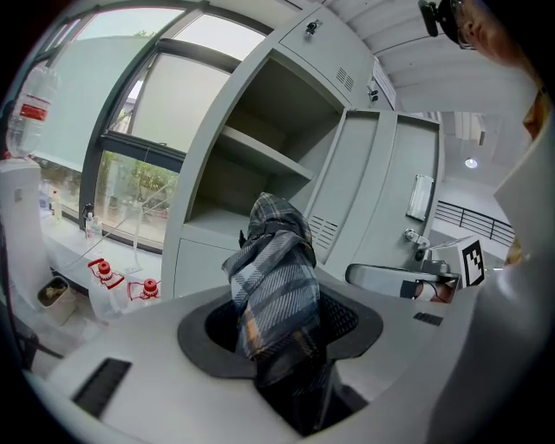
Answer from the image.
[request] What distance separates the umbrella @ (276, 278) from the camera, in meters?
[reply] 0.073 meters
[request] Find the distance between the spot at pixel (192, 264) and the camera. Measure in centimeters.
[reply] 23.7 centimeters
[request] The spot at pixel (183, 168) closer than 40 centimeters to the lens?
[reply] yes
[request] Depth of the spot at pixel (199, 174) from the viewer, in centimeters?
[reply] 20.7 centimeters
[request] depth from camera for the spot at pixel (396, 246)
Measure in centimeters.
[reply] 19.5 centimeters
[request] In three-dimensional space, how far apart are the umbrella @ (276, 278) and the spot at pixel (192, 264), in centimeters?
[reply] 24.6 centimeters
